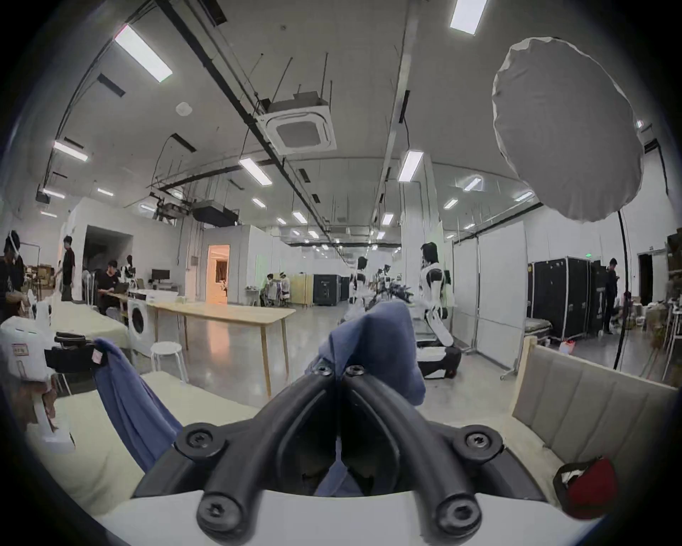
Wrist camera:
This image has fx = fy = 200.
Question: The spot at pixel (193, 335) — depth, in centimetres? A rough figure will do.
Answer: 310cm

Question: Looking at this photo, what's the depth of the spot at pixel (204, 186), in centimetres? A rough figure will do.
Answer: 605cm

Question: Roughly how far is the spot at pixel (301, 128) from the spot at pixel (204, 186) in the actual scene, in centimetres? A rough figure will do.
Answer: 601cm

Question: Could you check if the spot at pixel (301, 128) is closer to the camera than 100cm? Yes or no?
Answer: no

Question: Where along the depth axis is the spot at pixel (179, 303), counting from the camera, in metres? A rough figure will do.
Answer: 1.93m

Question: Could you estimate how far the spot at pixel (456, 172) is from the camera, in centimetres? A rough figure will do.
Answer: 568cm

